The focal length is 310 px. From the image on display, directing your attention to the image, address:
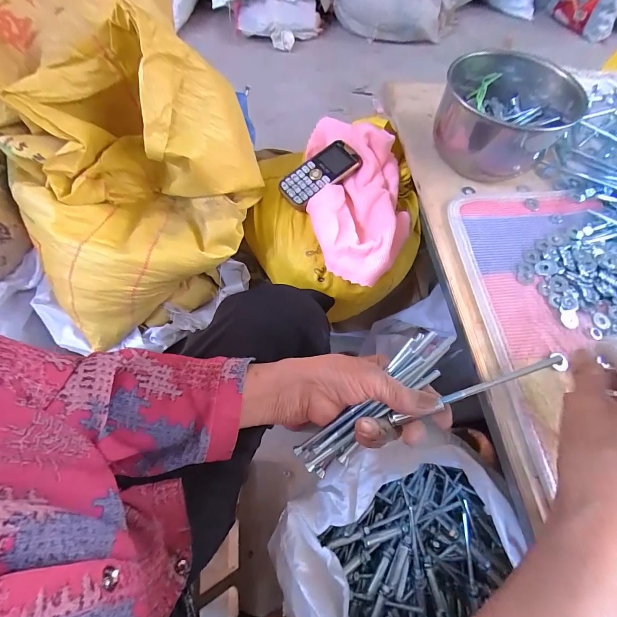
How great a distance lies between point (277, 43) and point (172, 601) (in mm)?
1816

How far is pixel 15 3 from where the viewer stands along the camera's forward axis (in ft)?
1.434

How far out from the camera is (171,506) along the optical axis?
1.041 ft

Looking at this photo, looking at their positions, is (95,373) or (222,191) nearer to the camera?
(95,373)

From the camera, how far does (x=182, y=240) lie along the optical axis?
1.431 feet

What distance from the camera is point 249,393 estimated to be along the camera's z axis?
0.298m

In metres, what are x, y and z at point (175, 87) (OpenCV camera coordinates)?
(-0.150, -0.250, 0.361)

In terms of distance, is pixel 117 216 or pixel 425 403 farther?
pixel 117 216

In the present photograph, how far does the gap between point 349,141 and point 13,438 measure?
501 millimetres

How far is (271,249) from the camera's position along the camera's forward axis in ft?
1.651

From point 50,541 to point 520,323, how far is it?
430mm

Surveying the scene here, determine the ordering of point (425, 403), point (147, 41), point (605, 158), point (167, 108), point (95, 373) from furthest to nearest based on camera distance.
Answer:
point (605, 158), point (167, 108), point (147, 41), point (95, 373), point (425, 403)

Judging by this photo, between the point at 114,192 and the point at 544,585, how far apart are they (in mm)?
585

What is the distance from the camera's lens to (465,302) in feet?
1.154

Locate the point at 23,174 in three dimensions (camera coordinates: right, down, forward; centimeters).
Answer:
(-36.6, -17.2, 41.6)

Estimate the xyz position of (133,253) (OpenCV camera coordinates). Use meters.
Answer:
(-0.224, -0.070, 0.411)

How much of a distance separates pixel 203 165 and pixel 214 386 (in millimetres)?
265

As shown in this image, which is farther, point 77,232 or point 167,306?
point 167,306

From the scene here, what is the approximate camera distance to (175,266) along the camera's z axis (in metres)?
0.424

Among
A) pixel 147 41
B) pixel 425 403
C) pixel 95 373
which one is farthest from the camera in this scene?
pixel 147 41

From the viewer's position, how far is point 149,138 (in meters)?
0.361

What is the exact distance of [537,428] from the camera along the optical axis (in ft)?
0.923

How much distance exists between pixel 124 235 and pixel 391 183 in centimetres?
38.5
